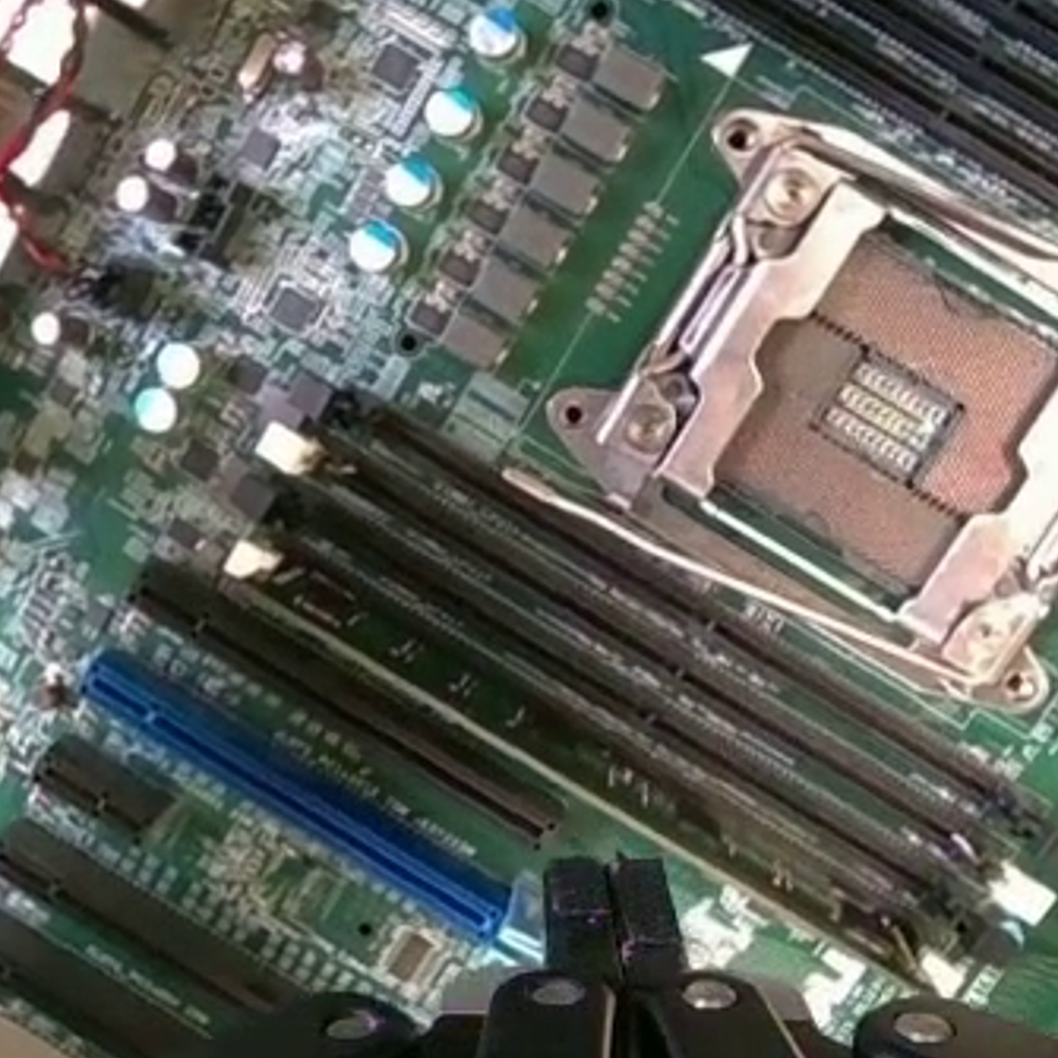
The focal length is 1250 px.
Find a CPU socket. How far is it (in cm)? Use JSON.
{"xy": [898, 402], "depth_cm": 21.6}
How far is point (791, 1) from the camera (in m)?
0.206
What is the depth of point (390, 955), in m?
0.241
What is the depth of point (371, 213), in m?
0.222
